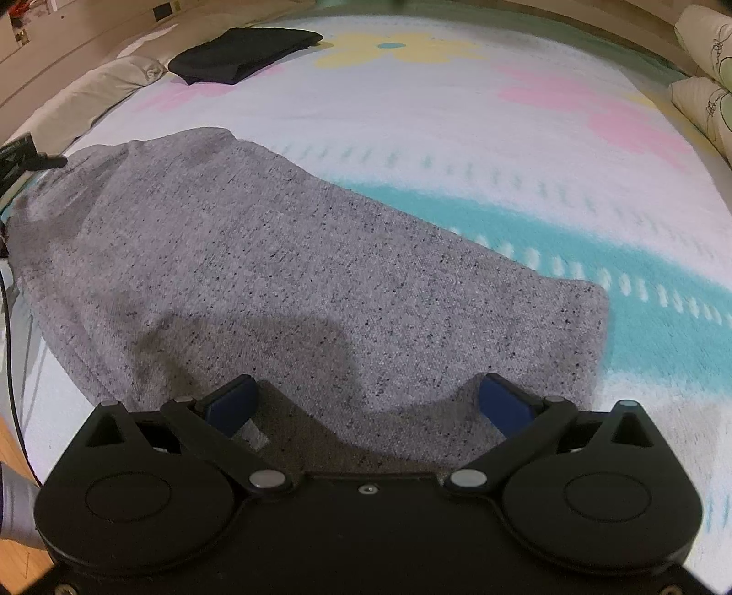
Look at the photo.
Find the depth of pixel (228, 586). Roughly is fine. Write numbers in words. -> three centimetres
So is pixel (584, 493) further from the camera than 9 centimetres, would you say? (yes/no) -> no
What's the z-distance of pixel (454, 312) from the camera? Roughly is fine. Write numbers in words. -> fifteen centimetres
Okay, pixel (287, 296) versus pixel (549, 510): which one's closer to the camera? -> pixel (549, 510)
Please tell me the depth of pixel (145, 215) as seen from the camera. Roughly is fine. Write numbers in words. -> twenty-two centimetres
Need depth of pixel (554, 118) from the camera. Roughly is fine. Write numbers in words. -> twenty-nine centimetres
